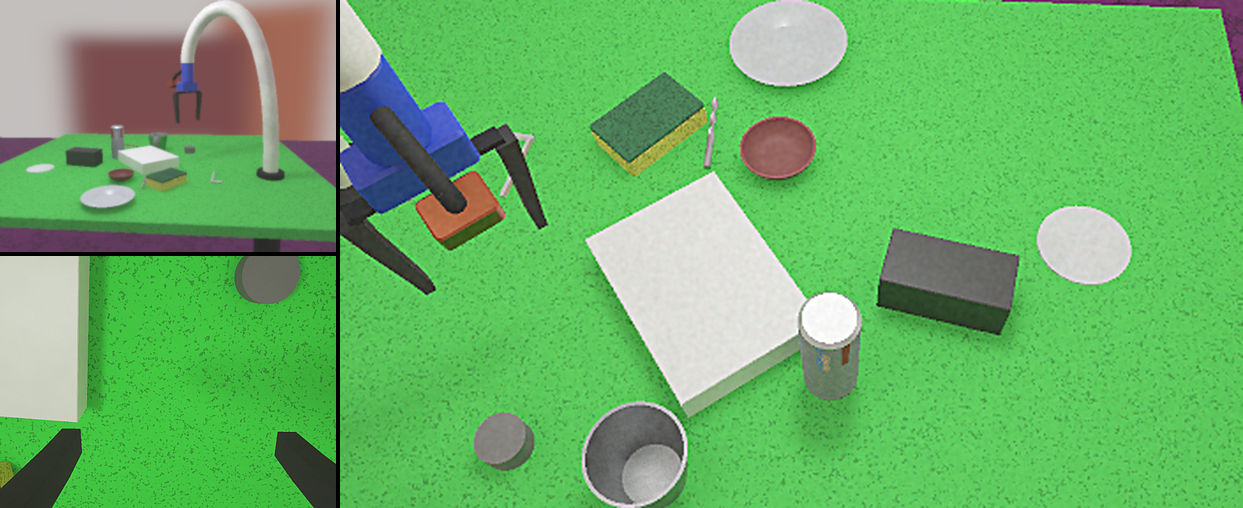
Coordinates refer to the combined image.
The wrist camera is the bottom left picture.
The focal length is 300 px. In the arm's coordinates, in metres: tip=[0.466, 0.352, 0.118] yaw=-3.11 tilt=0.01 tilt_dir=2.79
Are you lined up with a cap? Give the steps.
Cap: at (266, 278)
Where the gripper would land: (166, 366)
Offset right in the image ≈ 0.082 m
Offset up in the image ≈ 0.082 m
Image right, in the arm's axes = (cos(yaw), sin(yaw)) = (cos(-3.11), sin(-3.11)) = (-1.000, -0.032)
Image up, in the arm's axes = (-sin(yaw), cos(yaw)) = (0.032, -1.000)
Move = offset right × image right + offset up × image up = 0.082 × (-1.000, -0.032) + 0.082 × (0.032, -1.000) = (-0.079, -0.085) m
Target = tip + move = (0.466, 0.352) + (-0.079, -0.085) = (0.387, 0.267) m
Distance to move = √((-0.079)² + (-0.085)²) = 0.116 m
Lined up (within 0.02 m)? 0.116 ≥ 0.02, so no
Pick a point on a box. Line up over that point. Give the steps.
Box: at (11, 336)
Where the gripper would land: (166, 366)
Offset right in the image ≈ -0.131 m
Offset up in the image ≈ 0.034 m
Image right, in the arm's axes = (cos(yaw), sin(yaw)) = (cos(-3.11), sin(-3.11)) = (-1.000, -0.032)
Image up, in the arm's axes = (-sin(yaw), cos(yaw)) = (0.032, -1.000)
Move = offset right × image right + offset up × image up = -0.131 × (-1.000, -0.032) + 0.034 × (0.032, -1.000) = (0.132, -0.030) m
Target = tip + move = (0.466, 0.352) + (0.132, -0.030) = (0.598, 0.322) m
Distance to move = √(0.132² + (-0.030)²) = 0.135 m
Already lined up (within 0.02 m)? 0.135 ≥ 0.02, so no
